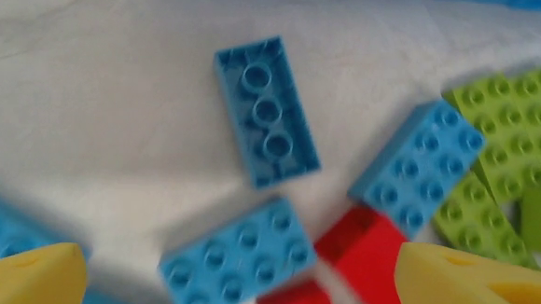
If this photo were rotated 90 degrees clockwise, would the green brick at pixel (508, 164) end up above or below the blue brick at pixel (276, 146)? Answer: below
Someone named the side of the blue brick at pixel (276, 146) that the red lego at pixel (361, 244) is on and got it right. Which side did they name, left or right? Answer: right
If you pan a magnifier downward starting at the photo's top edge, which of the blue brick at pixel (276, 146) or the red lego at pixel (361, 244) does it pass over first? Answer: the blue brick
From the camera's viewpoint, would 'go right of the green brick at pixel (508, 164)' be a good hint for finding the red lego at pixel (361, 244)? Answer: no
